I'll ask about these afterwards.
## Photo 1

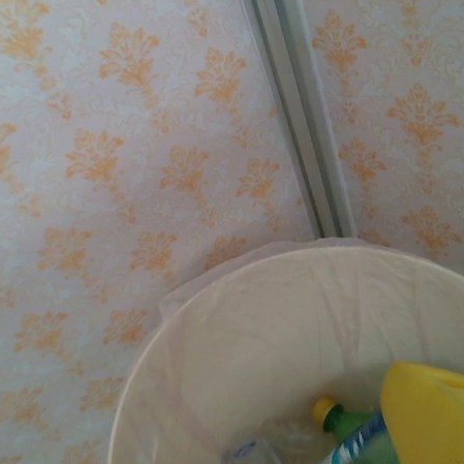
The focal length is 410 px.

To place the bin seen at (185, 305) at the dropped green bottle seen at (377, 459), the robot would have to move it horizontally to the right in the image.
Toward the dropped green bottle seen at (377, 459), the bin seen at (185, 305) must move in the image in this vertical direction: down.
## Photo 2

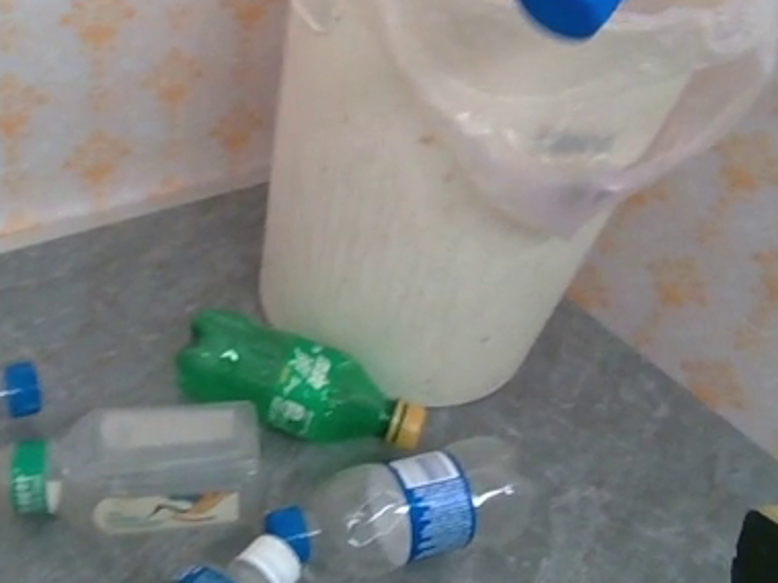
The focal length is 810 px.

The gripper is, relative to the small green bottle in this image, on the right.
